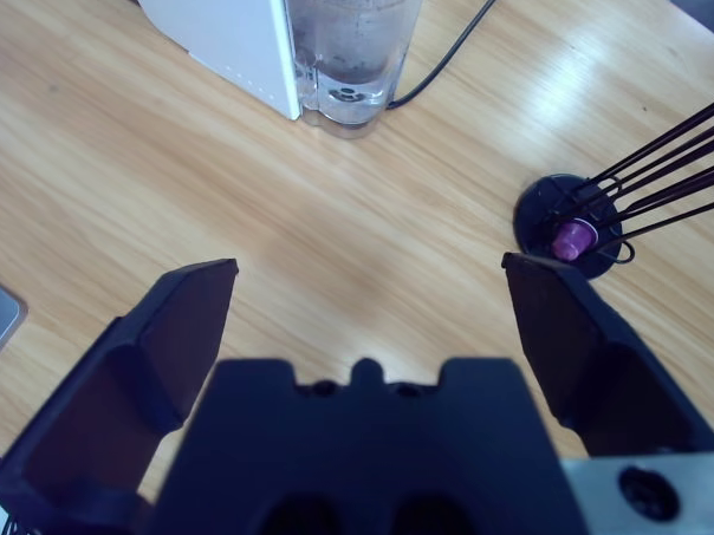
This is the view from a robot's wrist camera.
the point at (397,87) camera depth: 0.36 m
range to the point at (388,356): 0.31 m
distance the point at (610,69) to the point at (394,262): 0.34 m
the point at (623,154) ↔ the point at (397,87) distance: 0.25 m
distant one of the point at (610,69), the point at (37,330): the point at (610,69)
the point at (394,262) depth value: 0.33 m
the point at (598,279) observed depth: 0.34 m
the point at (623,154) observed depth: 0.37 m
